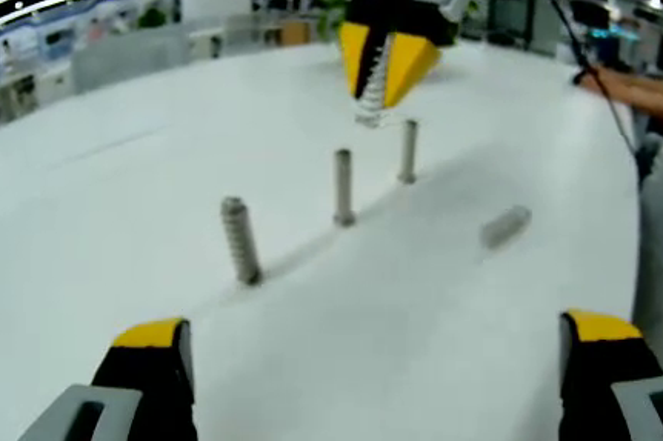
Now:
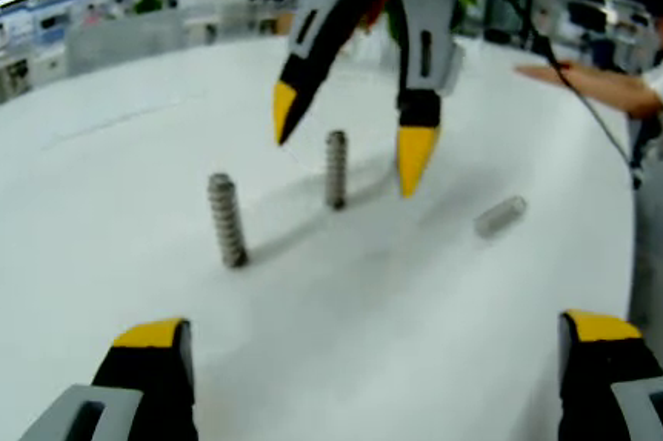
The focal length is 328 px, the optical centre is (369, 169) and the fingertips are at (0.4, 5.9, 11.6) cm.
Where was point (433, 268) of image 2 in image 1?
[438, 280]
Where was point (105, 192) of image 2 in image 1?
[117, 213]
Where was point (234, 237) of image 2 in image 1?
[247, 256]
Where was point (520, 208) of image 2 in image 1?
[524, 217]
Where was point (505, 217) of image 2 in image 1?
[510, 227]
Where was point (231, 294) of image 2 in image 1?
[244, 310]
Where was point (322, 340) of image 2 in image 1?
[332, 352]
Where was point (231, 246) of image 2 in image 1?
[244, 265]
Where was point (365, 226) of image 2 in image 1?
[373, 240]
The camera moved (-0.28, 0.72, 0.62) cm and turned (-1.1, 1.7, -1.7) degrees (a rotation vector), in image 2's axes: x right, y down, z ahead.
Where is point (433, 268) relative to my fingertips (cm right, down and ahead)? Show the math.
In image 1: (438, 280)
Lens distortion: small
Without the rotation = (438, 280) rotated by (1.1, -1.7, 1.7) degrees = (424, 274)
Disparity in x = 424 − 433 = -9 px, too small to triangulate
Depth by eye ≈ 18.9 cm
Right of the camera ≈ 3.8 cm
Down from the camera ≈ 6.0 cm
Offset = (right, down, depth) − fingertips = (3.8, 6.0, 18.9) − (0.4, 5.9, 11.6) = (3.4, 0.1, 7.3) cm
Between the fingers? no
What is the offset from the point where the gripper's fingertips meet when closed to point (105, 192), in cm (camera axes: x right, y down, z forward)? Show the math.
In image 1: (117, 213)
Lens distortion: too large to triangulate
Depth by eye ≈ 21.8 cm
Right of the camera ≈ -23.2 cm
Down from the camera ≈ 2.1 cm
Offset = (right, down, depth) − fingertips = (-23.2, 2.1, 21.8) − (0.4, 5.9, 11.6) = (-23.6, -3.8, 10.2) cm
Between the fingers? no
